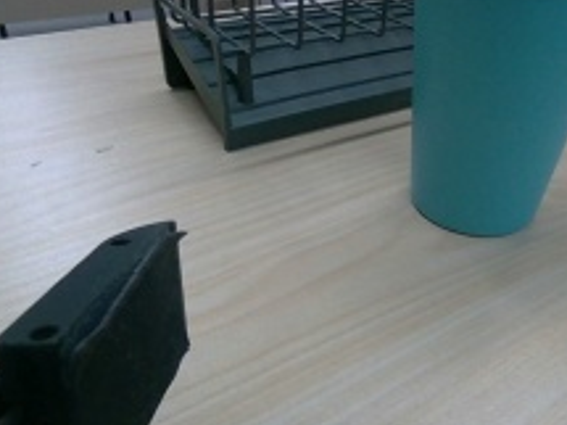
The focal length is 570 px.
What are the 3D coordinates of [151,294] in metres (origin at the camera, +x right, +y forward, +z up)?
(-0.019, 0.088, -0.012)

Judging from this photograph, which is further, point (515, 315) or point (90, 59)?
point (90, 59)

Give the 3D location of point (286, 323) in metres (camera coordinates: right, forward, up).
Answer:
(0.001, 0.200, -0.038)

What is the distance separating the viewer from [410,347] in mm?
191

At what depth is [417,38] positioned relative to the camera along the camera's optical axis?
218mm

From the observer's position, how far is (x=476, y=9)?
0.608 ft

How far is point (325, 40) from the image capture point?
1.192 feet

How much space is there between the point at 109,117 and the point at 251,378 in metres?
0.212

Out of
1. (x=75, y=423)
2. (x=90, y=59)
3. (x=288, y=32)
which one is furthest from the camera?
(x=90, y=59)

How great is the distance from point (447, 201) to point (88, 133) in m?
0.199

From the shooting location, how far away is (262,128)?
0.309 metres

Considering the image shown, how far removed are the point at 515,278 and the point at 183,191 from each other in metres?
0.153

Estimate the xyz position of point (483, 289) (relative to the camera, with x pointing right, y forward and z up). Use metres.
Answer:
(0.078, 0.214, -0.030)

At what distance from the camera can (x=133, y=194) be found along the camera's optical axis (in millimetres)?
271

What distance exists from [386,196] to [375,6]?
0.194 meters

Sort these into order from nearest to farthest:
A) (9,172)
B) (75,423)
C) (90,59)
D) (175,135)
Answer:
(75,423)
(9,172)
(175,135)
(90,59)

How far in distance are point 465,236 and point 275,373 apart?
110 mm

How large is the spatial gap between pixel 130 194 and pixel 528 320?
180 mm

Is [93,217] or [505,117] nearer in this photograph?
[505,117]

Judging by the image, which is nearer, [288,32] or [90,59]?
[288,32]

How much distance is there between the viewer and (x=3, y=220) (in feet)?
0.827

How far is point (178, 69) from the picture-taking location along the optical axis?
36.8 cm

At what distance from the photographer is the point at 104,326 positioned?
0.074m
